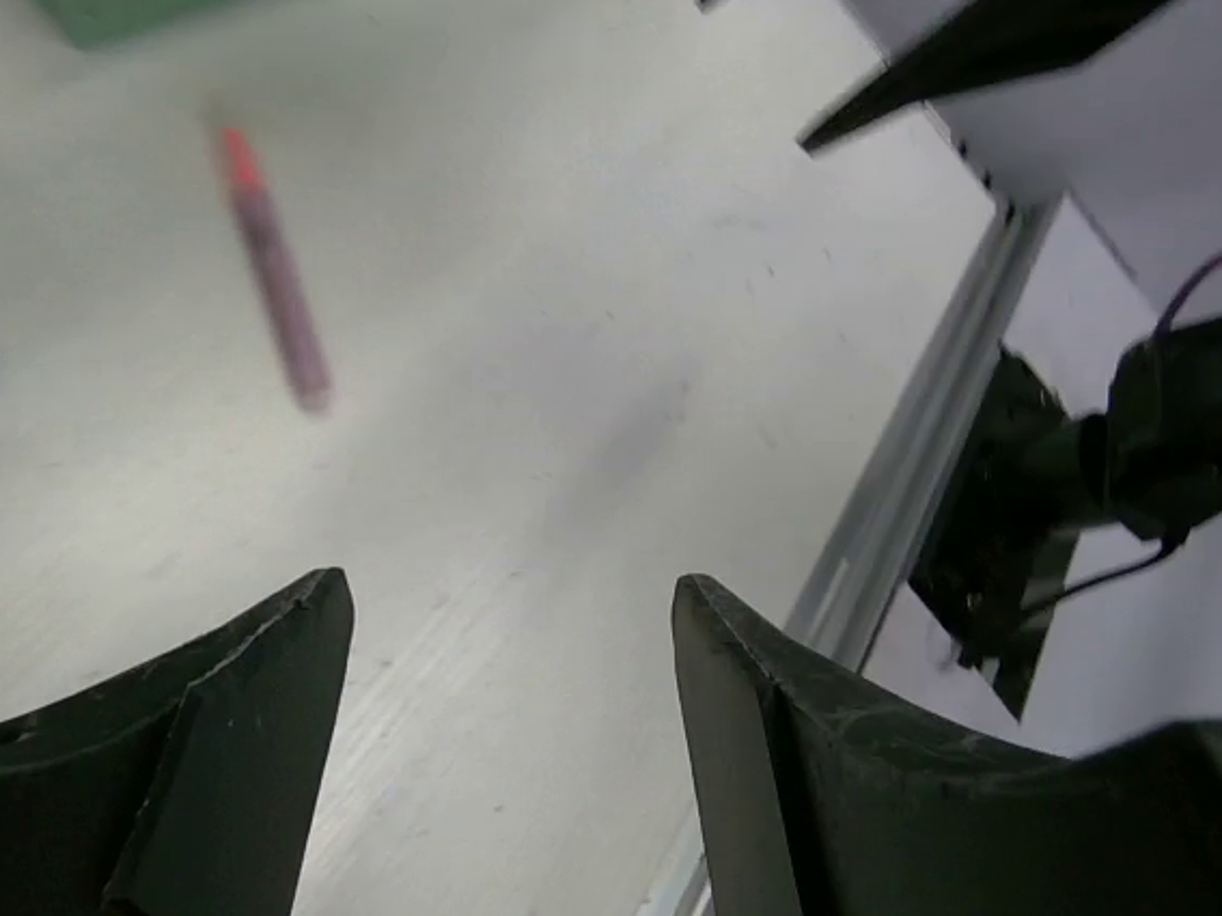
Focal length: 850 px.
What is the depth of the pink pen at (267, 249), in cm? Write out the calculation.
Real span ~ 11.1 cm
Endpoints: (227, 127), (320, 407)
Span in the image = sqrt((320 - 227)**2 + (407 - 127)**2) = 295 px
Distance from the camera = focal length * real span / span in the image = 850 * 11.1 / 295 = 32.0 cm
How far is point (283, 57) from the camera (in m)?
0.330
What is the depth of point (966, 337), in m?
0.517
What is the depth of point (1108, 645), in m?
0.513
